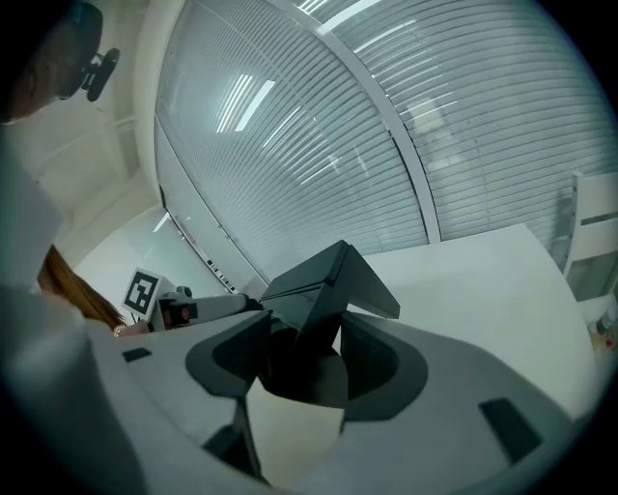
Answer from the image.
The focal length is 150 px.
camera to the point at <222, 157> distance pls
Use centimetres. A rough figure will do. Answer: About 58 cm.
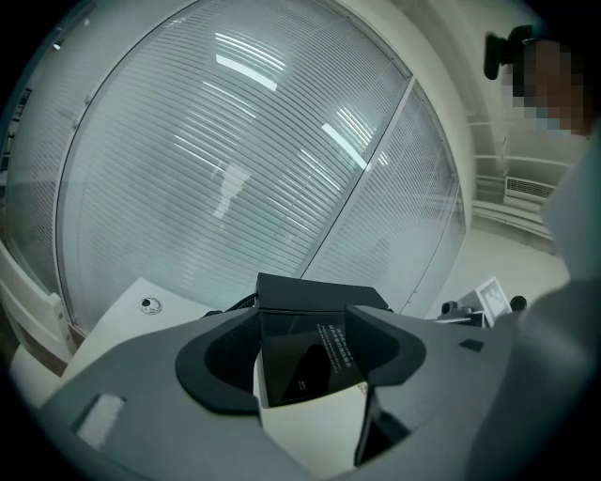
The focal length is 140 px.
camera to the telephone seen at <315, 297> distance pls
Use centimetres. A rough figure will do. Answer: About 12 cm.
